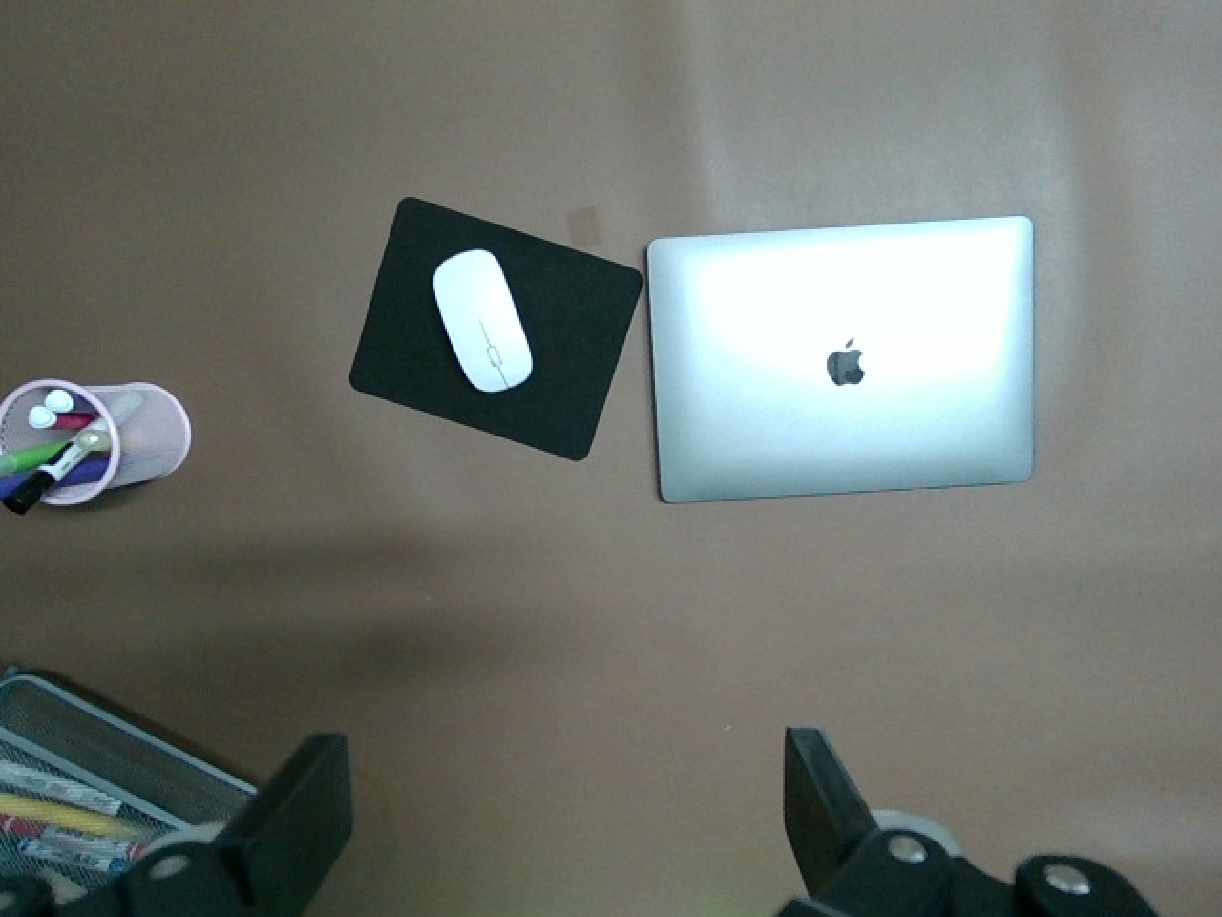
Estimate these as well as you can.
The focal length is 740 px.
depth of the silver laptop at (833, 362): 588 mm.
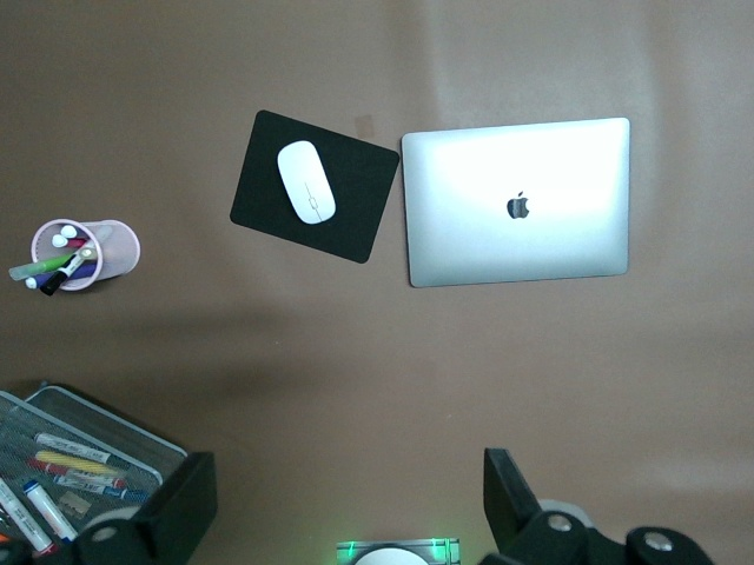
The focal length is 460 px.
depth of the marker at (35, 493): 557 mm.
